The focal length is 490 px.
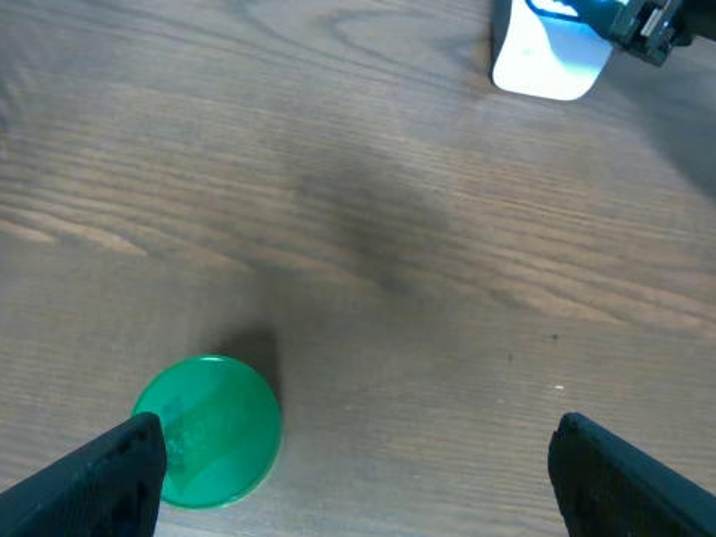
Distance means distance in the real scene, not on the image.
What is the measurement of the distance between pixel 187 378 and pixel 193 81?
0.270 metres

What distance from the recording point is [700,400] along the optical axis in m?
0.338

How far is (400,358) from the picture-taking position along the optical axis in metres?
0.319

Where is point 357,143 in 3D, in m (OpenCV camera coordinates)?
(-0.001, -0.098, 0.384)

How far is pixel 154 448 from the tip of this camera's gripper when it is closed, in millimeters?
39

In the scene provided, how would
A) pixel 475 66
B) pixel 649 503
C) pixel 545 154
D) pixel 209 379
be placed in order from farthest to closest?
pixel 475 66 → pixel 545 154 → pixel 209 379 → pixel 649 503

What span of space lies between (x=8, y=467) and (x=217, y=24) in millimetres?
361

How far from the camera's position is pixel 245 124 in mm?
376

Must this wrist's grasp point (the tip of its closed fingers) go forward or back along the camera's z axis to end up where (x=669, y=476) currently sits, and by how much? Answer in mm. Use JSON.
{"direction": "back", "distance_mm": 27}

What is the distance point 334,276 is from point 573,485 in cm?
25.7

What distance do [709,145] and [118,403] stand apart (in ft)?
1.717

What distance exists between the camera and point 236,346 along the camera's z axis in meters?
0.307

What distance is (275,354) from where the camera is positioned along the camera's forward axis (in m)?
0.308

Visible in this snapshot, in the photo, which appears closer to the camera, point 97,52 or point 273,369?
point 273,369

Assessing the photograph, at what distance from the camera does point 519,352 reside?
0.333m

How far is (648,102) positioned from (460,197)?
22.8 cm

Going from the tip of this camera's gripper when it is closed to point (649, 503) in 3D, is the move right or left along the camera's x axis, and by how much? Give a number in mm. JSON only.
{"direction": "right", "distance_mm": 41}

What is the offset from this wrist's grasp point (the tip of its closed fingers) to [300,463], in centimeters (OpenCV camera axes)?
(-3.2, 8.1, 19.0)

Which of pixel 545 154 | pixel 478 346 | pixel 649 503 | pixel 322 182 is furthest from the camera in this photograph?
pixel 545 154

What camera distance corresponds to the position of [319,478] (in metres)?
0.284

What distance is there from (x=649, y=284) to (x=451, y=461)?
0.690ft

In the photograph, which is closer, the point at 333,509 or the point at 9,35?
the point at 333,509

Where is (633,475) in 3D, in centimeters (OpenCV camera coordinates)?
(4.0, 3.0, 7.0)

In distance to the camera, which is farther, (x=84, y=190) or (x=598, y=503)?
(x=84, y=190)

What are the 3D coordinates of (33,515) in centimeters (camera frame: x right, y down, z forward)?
(-4.1, 3.1, 6.0)

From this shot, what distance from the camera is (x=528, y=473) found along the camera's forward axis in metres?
0.302

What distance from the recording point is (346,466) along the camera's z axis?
0.288 meters
